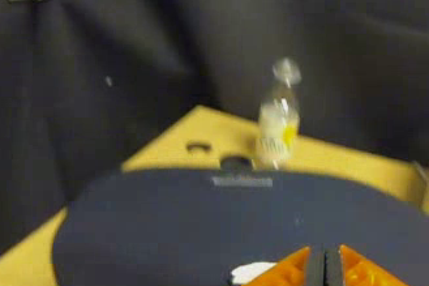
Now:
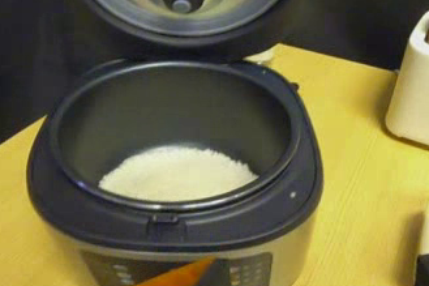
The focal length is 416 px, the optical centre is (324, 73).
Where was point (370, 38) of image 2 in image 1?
[387, 130]
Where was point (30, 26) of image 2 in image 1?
[12, 96]
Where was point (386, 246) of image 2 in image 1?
out of view
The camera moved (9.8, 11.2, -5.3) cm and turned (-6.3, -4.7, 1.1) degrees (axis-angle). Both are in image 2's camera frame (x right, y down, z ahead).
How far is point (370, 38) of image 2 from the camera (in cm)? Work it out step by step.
In image 1: (387, 130)
Lens distortion: too large to triangulate
Depth ≈ 85.6 cm
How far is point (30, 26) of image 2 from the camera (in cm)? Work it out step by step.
In image 1: (12, 96)
Lens distortion: too large to triangulate
Depth ≈ 80.4 cm
